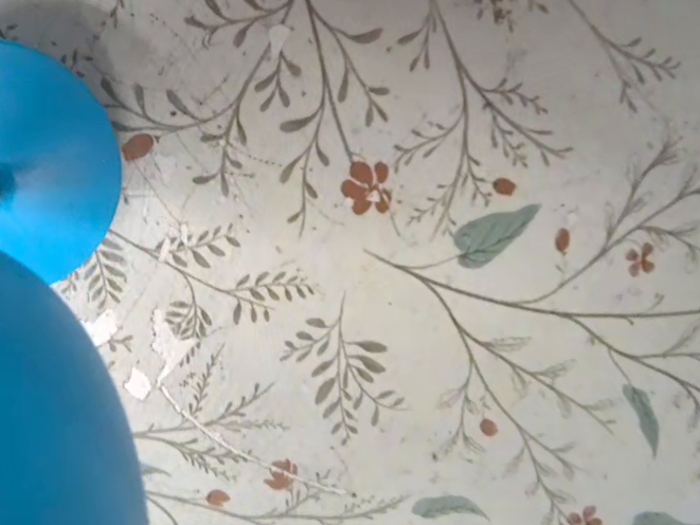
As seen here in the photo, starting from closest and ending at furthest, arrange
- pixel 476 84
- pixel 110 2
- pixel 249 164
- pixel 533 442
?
pixel 110 2 < pixel 249 164 < pixel 476 84 < pixel 533 442

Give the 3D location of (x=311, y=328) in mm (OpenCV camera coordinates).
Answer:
(-16, 21, 261)

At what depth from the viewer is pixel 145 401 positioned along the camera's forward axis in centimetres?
24.6

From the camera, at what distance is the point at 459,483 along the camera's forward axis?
0.30m

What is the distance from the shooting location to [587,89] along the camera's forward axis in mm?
271

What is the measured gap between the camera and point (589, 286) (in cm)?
29.6

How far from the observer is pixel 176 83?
0.22 meters

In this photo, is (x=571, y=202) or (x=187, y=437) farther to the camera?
(x=571, y=202)

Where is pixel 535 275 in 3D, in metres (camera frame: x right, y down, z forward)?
(0.062, 0.003, 0.286)

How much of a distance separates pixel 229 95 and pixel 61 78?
5.9cm

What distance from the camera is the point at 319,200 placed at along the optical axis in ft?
0.81

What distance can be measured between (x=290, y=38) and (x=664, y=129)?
14.0 centimetres

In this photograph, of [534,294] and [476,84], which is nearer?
[476,84]

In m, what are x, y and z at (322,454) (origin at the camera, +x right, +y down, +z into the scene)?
(-0.014, 0.066, 0.278)

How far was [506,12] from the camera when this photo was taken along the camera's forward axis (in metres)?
0.25

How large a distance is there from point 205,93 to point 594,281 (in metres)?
0.16

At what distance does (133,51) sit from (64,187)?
0.158 ft

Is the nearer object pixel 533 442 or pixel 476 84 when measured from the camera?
pixel 476 84

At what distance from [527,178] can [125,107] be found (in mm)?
143

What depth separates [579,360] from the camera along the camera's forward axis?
305mm

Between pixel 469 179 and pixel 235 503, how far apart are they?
0.455ft

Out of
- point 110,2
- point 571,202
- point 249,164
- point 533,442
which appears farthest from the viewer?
point 533,442

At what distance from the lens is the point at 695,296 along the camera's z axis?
0.31 metres
